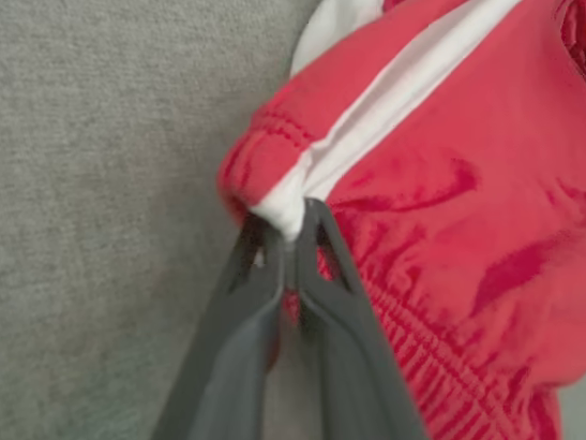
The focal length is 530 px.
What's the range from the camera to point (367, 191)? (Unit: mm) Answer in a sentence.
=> Point (367, 191) appears at a camera distance of 152 millimeters.
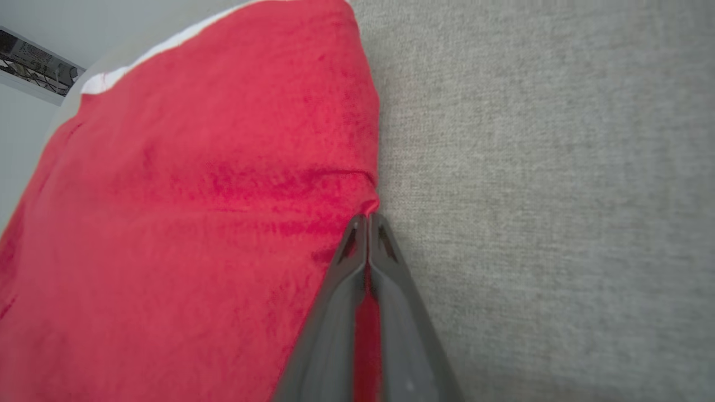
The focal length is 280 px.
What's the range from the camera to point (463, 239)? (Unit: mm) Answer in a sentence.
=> Point (463, 239) appears at a camera distance of 90 millimeters.
